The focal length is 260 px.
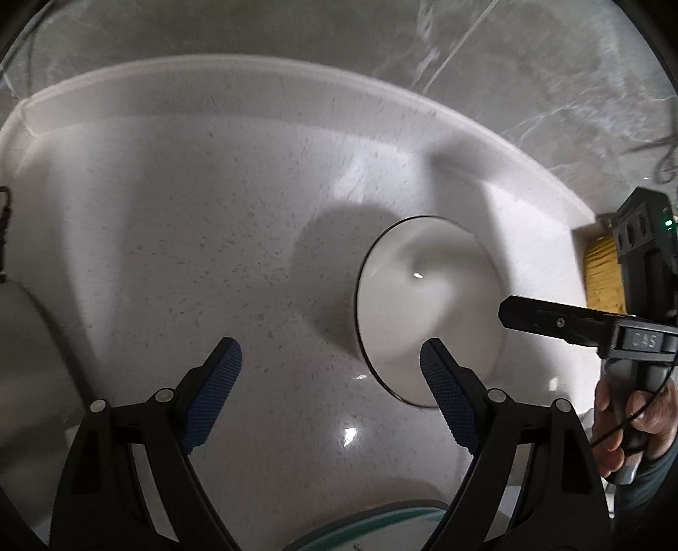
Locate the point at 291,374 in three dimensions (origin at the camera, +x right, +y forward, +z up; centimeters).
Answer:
(-2.2, 13.5, -5.4)

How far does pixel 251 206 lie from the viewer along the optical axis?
14.7 cm

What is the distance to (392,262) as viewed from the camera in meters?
0.165

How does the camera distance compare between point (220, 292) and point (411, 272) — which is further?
point (411, 272)

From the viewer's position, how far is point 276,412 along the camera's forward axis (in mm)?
128

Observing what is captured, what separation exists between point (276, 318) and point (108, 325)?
0.337 feet

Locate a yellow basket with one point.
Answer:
(602,271)

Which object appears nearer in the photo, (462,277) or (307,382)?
(307,382)

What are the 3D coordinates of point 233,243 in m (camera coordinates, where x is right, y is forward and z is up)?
(-0.055, 0.140, 0.017)

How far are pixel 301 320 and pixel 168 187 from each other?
4.53 inches

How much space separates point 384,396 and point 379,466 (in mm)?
51

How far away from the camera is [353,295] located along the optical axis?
15.4cm

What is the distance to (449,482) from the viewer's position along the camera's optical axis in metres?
0.147

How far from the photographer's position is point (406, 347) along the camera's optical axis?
158 mm

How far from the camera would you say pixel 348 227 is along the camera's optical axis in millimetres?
162

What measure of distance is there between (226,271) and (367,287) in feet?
0.269

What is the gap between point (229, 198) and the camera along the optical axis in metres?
0.143

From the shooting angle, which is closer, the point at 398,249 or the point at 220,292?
the point at 220,292
